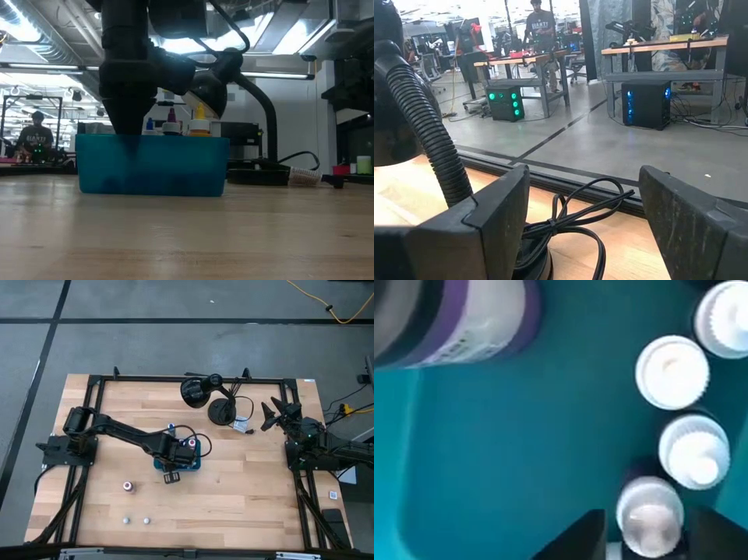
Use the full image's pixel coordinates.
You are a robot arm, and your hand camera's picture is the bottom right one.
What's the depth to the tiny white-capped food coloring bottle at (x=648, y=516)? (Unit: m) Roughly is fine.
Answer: 0.11
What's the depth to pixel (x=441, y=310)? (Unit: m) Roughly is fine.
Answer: 0.08
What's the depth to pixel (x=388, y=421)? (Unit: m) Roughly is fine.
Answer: 0.15
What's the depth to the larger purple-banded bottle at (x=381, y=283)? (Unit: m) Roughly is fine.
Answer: 0.06
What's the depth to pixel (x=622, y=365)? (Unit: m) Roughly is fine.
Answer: 0.14
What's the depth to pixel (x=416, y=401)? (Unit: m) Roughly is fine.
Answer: 0.16
